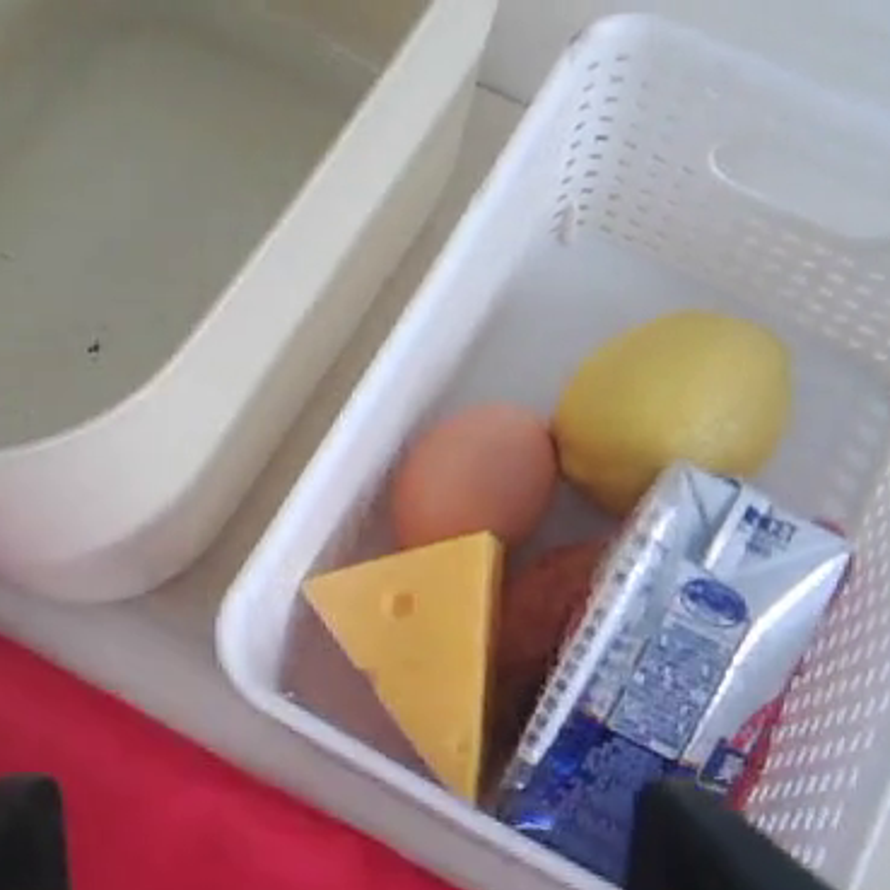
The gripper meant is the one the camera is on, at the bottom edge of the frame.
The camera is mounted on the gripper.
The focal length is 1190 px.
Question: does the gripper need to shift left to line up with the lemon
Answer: No.

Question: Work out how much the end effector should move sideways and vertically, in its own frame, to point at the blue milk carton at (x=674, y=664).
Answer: 7.7 cm right, then 5.2 cm down.

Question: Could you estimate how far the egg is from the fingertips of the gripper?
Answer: 21.7 cm.

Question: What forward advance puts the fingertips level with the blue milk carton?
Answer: 14.6 cm.

